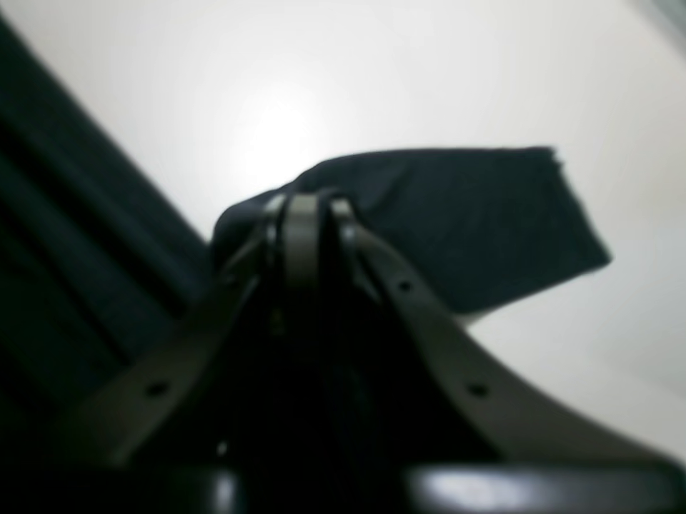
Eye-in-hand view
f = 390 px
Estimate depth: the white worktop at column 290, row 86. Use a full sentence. Along the camera's viewing axis, the white worktop at column 290, row 86 is 25 cm out.
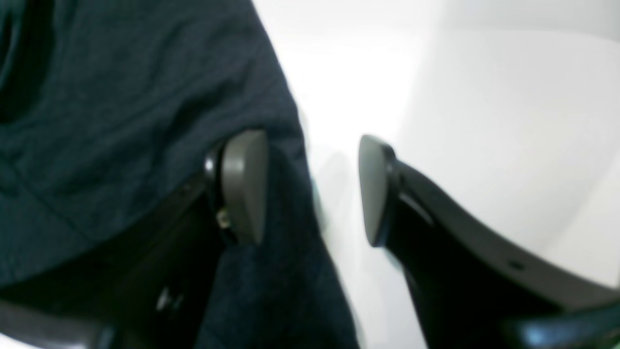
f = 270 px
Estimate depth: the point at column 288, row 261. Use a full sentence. Along the camera's viewing axis, the point at column 288, row 261 is 11 cm out.
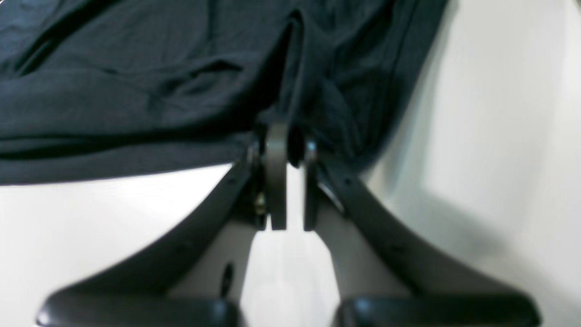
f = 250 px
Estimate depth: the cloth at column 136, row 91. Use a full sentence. Along the camera's viewing axis, the cloth at column 136, row 91 is 17 cm out.
